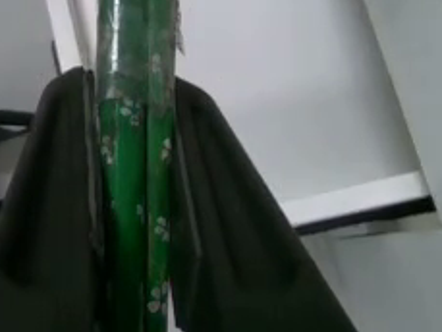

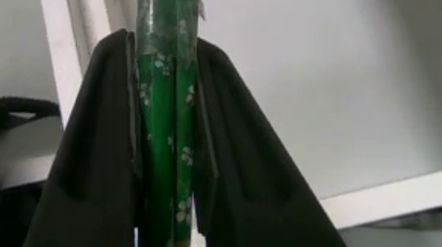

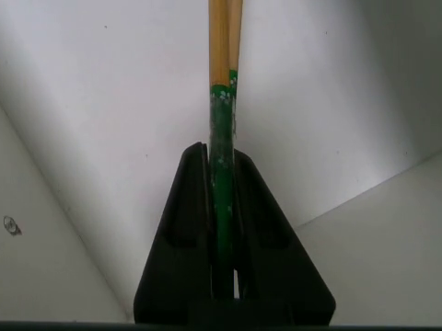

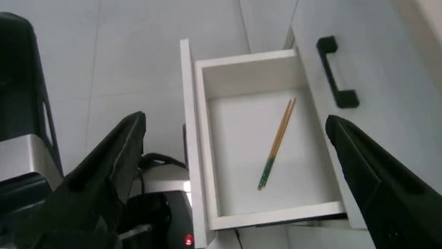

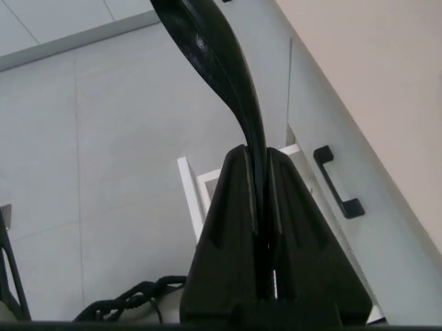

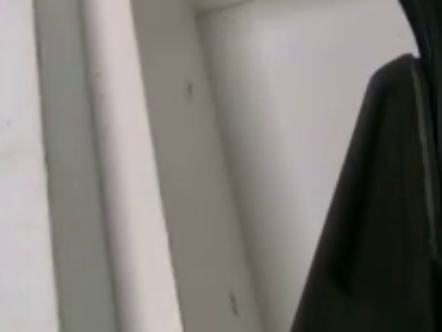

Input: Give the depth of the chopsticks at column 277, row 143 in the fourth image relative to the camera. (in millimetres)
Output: around 517 millimetres
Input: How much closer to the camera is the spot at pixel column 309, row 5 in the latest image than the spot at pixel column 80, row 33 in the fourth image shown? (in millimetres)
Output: 804 millimetres
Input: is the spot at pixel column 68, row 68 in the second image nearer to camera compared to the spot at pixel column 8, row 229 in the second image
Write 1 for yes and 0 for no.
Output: 1
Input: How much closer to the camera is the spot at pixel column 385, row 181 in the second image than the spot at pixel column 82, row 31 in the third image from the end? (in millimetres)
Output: 781 millimetres
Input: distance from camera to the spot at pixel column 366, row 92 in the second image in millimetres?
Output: around 425 millimetres
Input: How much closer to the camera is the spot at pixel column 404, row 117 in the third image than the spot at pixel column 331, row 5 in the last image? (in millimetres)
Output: 180 millimetres
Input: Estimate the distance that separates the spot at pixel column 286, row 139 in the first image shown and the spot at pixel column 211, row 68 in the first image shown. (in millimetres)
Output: around 94 millimetres
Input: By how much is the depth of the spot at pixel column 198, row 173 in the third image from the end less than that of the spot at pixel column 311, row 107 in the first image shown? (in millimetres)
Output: 212 millimetres
